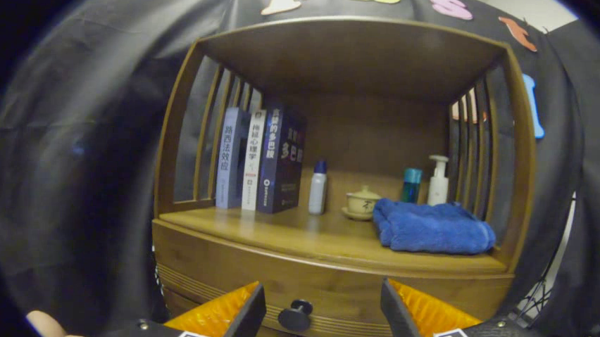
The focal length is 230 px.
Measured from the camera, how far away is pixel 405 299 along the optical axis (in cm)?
10.2

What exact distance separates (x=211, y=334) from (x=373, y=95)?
644 mm

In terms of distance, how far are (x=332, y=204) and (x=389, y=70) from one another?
0.405 meters

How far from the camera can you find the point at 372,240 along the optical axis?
31.7 centimetres

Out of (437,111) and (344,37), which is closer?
(344,37)

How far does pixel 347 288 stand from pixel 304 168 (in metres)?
0.437

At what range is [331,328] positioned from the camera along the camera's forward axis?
0.714ft

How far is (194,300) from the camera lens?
278 mm

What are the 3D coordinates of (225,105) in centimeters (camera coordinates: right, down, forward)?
(-16.8, -16.6, 48.3)

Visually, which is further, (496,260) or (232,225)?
(232,225)

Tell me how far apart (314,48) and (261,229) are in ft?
1.267

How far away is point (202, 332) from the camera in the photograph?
0.231ft

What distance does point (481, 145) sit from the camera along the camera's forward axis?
0.326 meters

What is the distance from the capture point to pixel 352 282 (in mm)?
217

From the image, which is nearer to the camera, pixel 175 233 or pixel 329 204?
pixel 175 233

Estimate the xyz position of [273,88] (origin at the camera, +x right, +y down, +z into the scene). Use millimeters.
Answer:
(-80, -263, 625)

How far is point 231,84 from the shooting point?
0.491 meters
